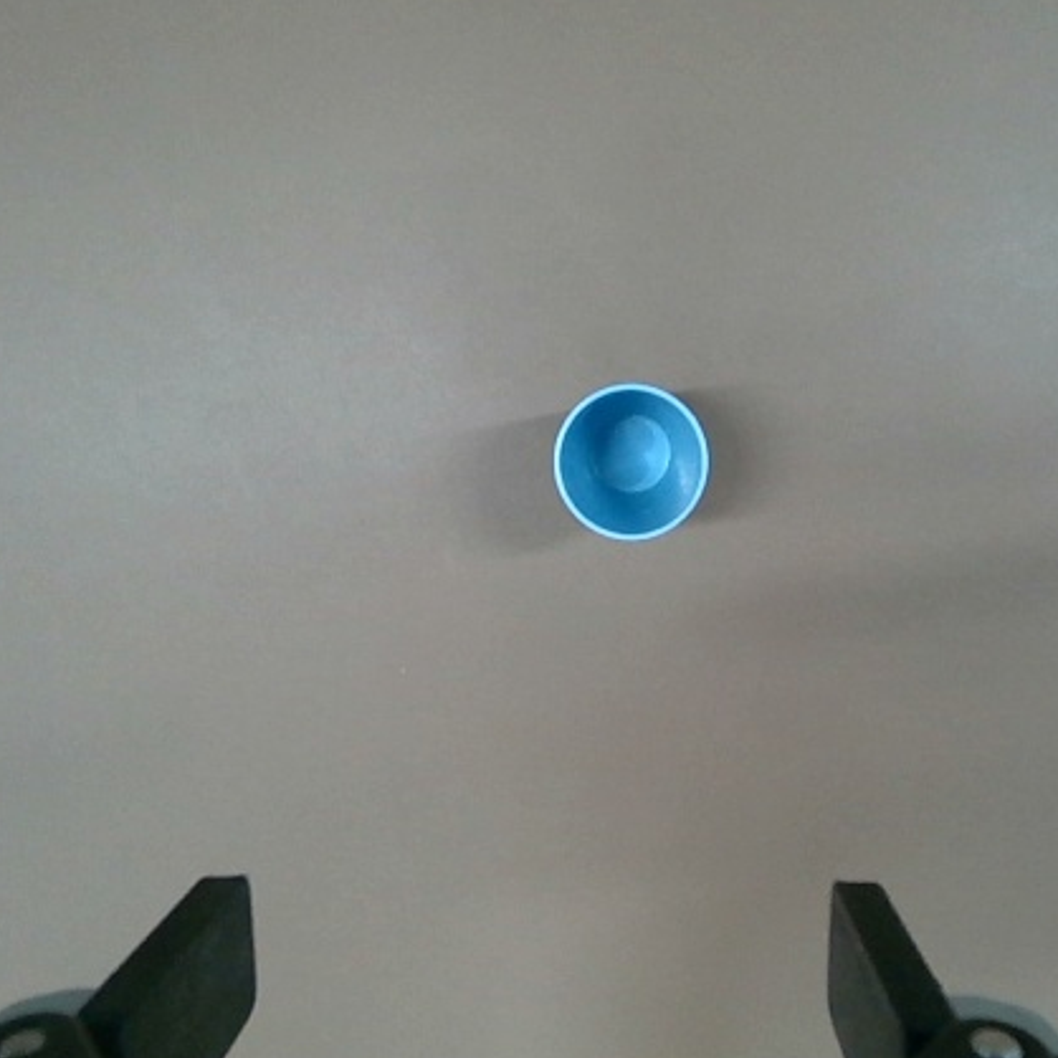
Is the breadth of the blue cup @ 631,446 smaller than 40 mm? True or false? False.
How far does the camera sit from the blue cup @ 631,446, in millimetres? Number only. 583
